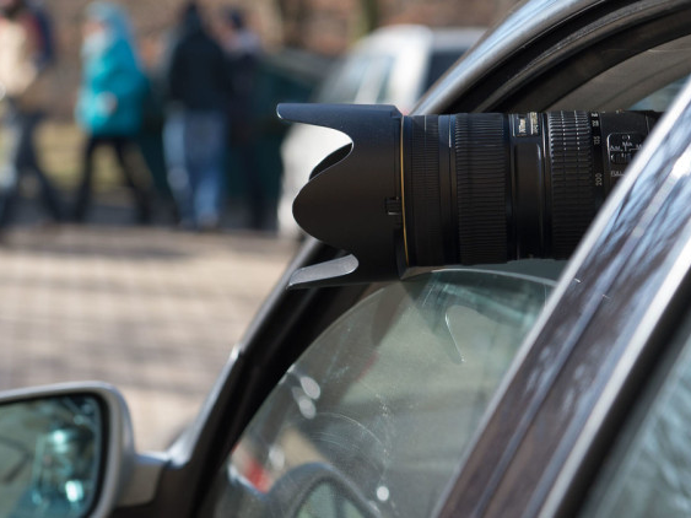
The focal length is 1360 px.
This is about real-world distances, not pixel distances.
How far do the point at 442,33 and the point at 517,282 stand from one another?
25.3 ft

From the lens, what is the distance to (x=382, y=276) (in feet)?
4.95

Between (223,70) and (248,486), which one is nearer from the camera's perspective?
(248,486)

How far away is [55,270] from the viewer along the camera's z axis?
9.73 m

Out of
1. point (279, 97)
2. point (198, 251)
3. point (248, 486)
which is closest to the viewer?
point (248, 486)

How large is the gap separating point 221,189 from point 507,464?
11534 mm

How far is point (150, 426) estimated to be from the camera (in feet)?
18.7

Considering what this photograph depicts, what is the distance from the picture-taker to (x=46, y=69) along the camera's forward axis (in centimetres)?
1092

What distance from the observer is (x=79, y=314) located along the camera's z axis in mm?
8136

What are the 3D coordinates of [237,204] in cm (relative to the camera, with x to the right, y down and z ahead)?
(-113, -57, 1430)

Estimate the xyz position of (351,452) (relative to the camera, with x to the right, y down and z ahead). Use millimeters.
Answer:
(7, 211, 1488)

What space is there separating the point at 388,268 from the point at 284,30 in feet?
57.9

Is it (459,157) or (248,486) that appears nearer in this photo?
(459,157)

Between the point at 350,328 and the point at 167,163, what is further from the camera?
the point at 167,163

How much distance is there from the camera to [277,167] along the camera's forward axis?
13736 mm

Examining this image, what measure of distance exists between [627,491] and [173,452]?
47.4 inches

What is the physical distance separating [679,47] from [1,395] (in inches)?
44.0

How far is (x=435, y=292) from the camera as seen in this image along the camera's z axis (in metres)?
1.53

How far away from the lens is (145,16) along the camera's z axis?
867 inches

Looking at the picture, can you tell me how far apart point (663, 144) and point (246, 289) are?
8.38 metres

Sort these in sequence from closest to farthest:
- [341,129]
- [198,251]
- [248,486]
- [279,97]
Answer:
[341,129] → [248,486] → [198,251] → [279,97]

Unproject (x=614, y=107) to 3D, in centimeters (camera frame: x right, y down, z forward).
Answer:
(32, -18, 165)

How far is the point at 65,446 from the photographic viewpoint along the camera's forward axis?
2062mm
